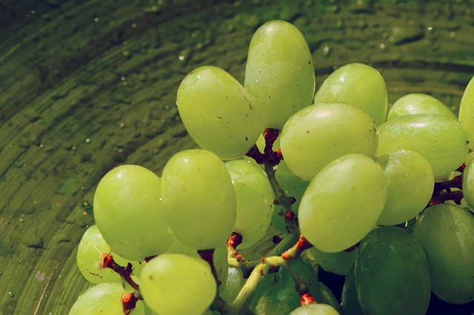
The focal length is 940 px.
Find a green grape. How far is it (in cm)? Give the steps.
Location: (279, 72)
Edge pixels: (278, 21), (281, 128)
Size in pixels = sqrt((281 - 278)^2 + (128 - 21)^2) = 107 px
Actual size: about 2.5 cm
Depth = focal length * actual size / size in pixels = 940 * 2.5 / 107 = 22.0 cm
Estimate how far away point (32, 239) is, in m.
0.260
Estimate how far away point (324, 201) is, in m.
0.186
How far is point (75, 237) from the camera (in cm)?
26.2
